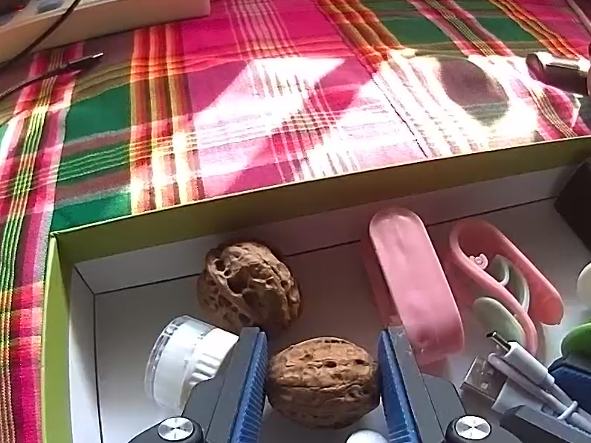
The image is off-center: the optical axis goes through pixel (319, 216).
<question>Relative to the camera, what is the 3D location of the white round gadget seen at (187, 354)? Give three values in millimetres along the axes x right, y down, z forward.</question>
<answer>[-33, 32, 107]</answer>
